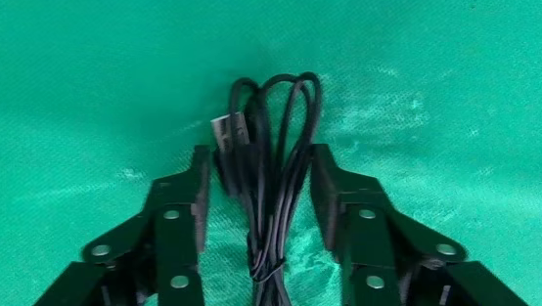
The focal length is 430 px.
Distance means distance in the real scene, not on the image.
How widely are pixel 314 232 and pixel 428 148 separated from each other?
0.061 metres

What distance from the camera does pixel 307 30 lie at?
168 mm

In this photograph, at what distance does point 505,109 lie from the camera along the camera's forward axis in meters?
0.192

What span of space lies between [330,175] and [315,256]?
2.33 inches

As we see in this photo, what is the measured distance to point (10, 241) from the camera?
0.539 ft

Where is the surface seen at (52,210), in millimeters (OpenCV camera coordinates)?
(-88, 23, 165)

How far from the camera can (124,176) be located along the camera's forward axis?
16.8cm

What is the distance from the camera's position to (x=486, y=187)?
20.0cm

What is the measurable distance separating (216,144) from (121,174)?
4.0cm

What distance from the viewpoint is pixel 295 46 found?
0.554 feet

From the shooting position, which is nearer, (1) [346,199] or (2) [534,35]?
(1) [346,199]

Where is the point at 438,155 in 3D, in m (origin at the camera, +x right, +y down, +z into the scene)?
(0.072, 0.001, 0.192)

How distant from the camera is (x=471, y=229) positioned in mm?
204

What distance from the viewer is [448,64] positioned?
0.599 feet

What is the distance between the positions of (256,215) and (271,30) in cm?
7.4

